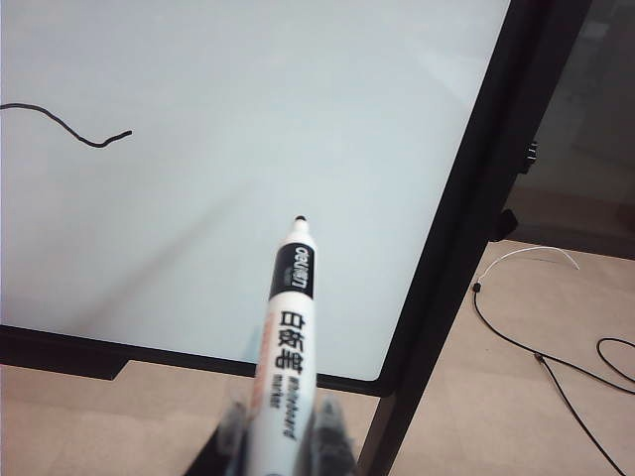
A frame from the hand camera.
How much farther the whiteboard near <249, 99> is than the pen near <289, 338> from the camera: 0.186m.
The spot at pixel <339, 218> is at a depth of 0.327m.
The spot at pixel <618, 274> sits 2.134m from the camera.
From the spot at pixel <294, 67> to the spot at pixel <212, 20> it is 0.054m.
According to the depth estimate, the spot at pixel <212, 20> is 0.268m from the camera.
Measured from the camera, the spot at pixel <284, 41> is 0.270m away.
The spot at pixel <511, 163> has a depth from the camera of 0.277m.
